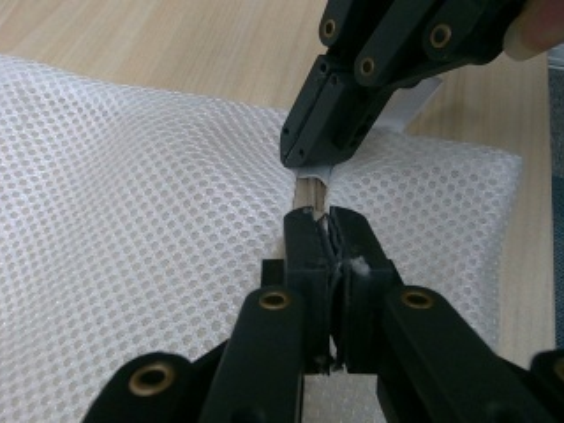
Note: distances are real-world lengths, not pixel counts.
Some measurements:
- distance between the point at (427, 237) and the point at (554, 50): 1.075 m.
- the point at (400, 244) camera depth: 0.127 m.
- the point at (554, 50) camera range: 0.910 m.
- distance from camera to the point at (155, 258): 0.135 m.
- the point at (427, 237) range from camera: 0.126 m.
